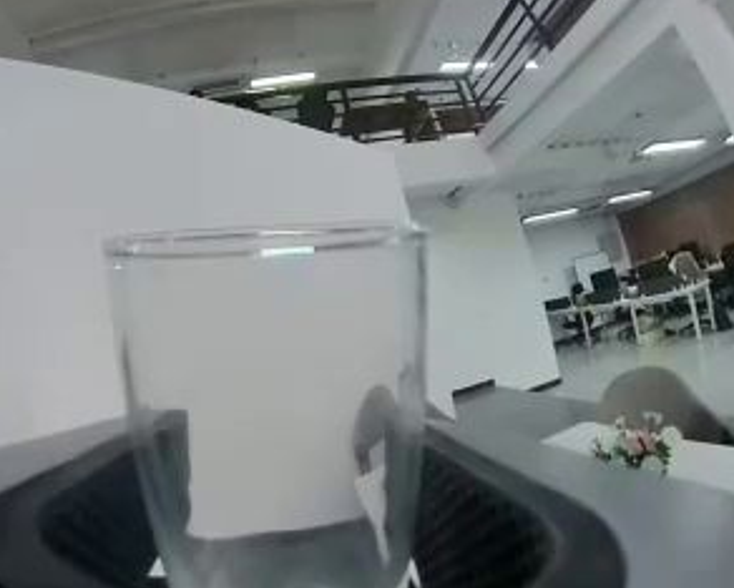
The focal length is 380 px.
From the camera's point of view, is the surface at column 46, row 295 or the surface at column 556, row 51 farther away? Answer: surface at column 556, row 51
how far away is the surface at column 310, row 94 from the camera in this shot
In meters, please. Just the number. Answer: 3.79
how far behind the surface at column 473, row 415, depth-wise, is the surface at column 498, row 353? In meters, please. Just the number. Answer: 1.04
